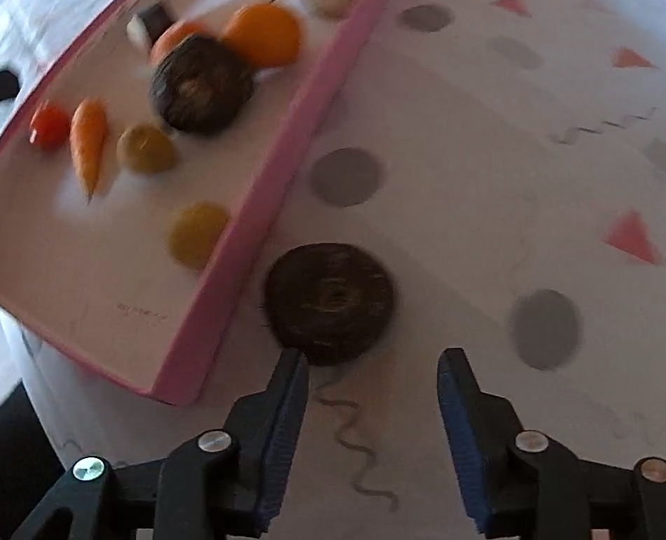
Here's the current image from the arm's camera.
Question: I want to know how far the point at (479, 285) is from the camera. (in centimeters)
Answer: 15.4

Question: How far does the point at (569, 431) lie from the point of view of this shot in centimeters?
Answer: 12.8

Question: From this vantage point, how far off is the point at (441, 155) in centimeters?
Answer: 17.6

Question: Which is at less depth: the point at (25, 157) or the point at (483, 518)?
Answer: point at (483, 518)

